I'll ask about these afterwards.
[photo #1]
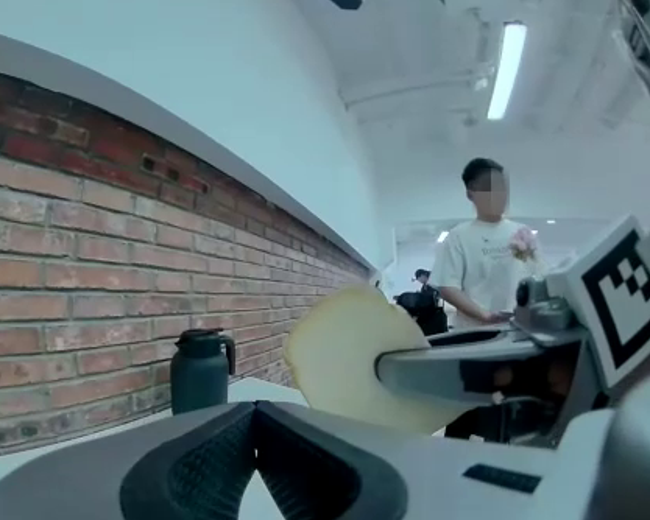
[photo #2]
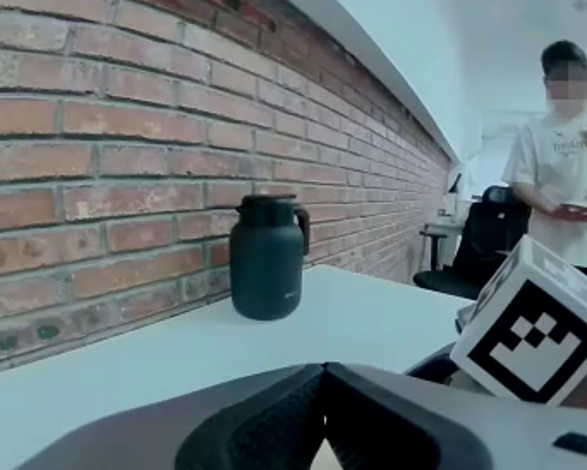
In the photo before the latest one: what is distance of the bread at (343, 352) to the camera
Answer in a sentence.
The bread at (343, 352) sits about 0.167 m away.

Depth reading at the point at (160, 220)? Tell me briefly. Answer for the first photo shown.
Maybe 0.465 m.

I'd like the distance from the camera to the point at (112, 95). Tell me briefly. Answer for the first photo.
0.278 m or so.

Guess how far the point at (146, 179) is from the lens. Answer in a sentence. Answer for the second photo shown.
The point at (146, 179) sits about 0.387 m away.

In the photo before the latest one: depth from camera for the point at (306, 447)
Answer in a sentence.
It's 0.066 m away.

